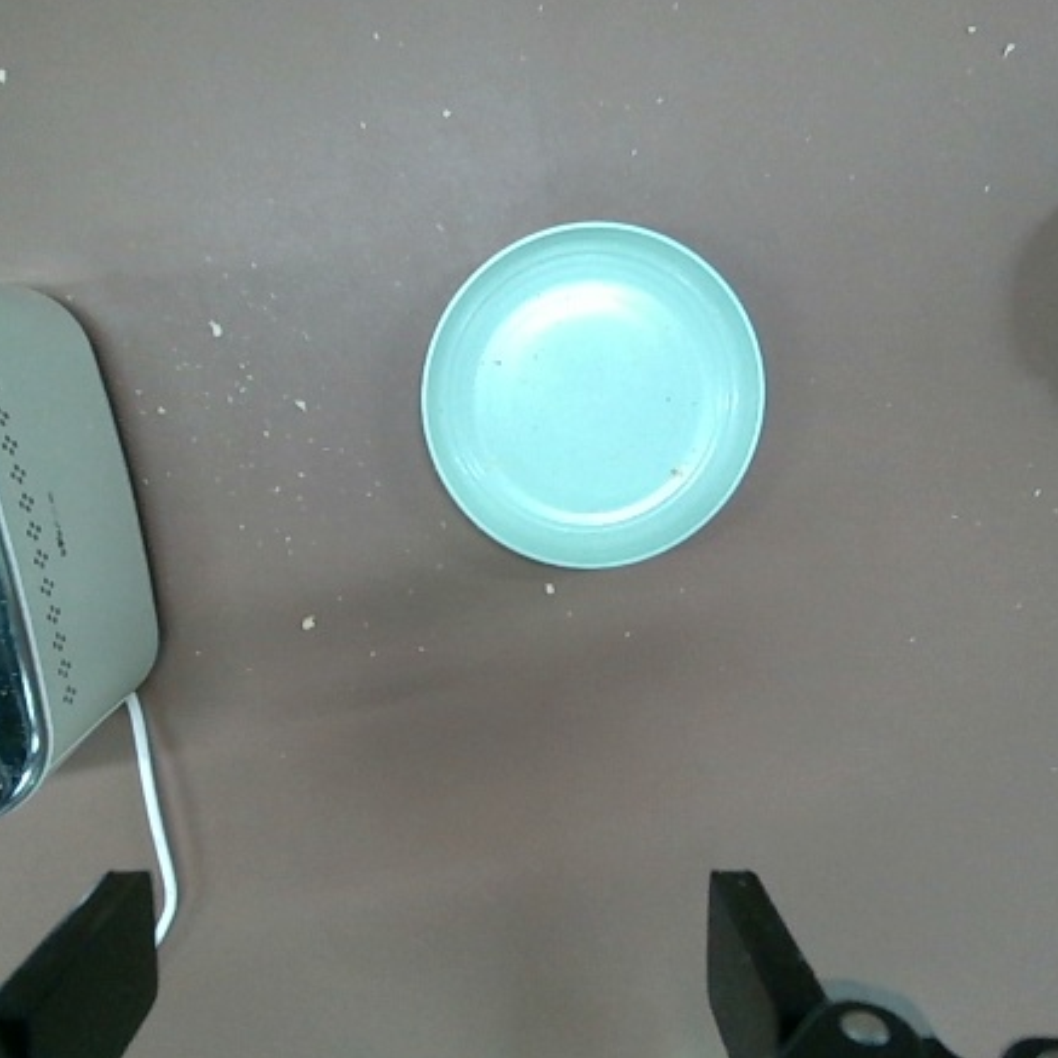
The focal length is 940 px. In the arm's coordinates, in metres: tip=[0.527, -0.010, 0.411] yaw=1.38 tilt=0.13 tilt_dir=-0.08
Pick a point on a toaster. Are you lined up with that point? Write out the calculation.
Toaster: pixel (78, 526)
Spot straight below the gripper: (466, 491)
Gap right in the image ≈ -0.196 m
Gap up in the image ≈ 0.001 m
Image right, in the arm's axes = (cos(yaw), sin(yaw)) = (cos(1.38), sin(1.38)) = (0.190, 0.982)
Image up, in the arm's axes = (-sin(yaw), cos(yaw)) = (-0.982, 0.190)
Move = gap right × image right + gap up × image up = -0.196 × (0.190, 0.982) + 0.001 × (-0.982, 0.190) = (-0.038, -0.192) m
Goal = tip + move = (0.527, -0.010) + (-0.038, -0.192) = (0.489, -0.202) m
Distance to move = √((-0.038)² + (-0.192)²) = 0.196 m
Lined up (within 0.02 m)? 0.196 ≥ 0.02, so no
